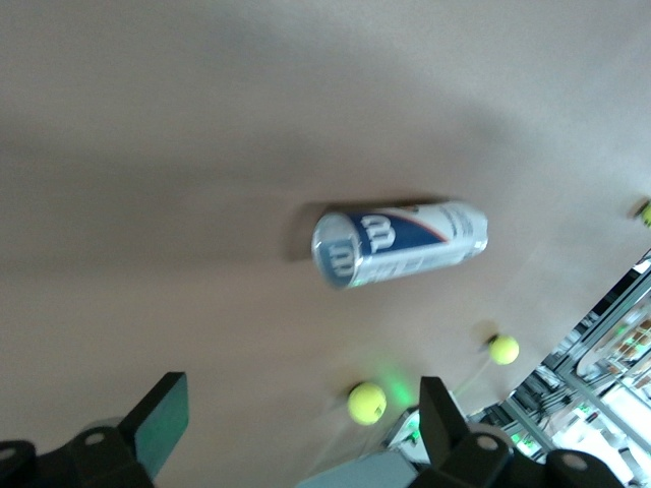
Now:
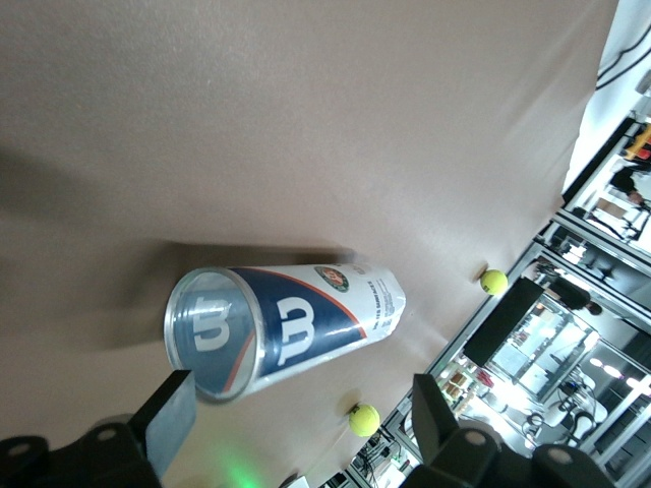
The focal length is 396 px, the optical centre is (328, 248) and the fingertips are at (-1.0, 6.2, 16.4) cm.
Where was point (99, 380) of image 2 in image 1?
[281, 284]
